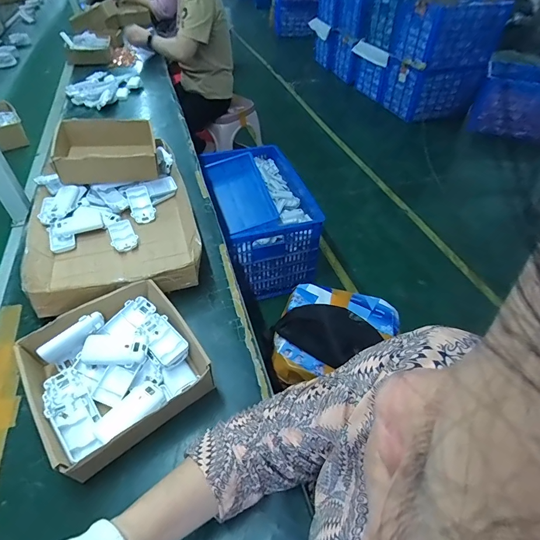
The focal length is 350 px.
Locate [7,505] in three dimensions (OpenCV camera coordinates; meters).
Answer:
(-0.311, 0.279, 0.411)

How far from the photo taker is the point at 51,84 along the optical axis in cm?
139.4

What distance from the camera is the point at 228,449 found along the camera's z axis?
37.1 centimetres

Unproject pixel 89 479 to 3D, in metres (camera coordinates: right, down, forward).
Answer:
(-0.223, 0.258, 0.428)

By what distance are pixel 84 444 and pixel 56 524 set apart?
3.24 inches

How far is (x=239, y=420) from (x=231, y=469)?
0.172 ft

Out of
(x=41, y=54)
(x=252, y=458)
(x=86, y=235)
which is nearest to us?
(x=252, y=458)

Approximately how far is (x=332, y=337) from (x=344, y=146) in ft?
6.925

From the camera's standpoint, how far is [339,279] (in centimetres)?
160.5

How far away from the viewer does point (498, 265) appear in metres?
1.682

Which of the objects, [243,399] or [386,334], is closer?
[243,399]

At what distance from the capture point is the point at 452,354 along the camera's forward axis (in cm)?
23.6

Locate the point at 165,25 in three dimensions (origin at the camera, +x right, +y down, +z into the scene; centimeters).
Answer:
(-62.7, -147.3, 208.6)

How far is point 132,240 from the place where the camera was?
71.0 centimetres

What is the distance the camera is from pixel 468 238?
1772 millimetres

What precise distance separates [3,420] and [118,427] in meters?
0.171

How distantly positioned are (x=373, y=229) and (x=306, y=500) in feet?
5.052

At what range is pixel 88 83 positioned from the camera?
1.311 meters

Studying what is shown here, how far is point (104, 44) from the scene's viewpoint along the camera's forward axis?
1.503 m

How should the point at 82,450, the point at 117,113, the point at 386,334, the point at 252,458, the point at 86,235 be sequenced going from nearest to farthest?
the point at 252,458 < the point at 82,450 < the point at 86,235 < the point at 386,334 < the point at 117,113

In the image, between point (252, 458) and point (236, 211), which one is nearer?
point (252, 458)

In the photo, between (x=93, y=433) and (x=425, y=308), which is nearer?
(x=93, y=433)

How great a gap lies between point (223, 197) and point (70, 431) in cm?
123.1
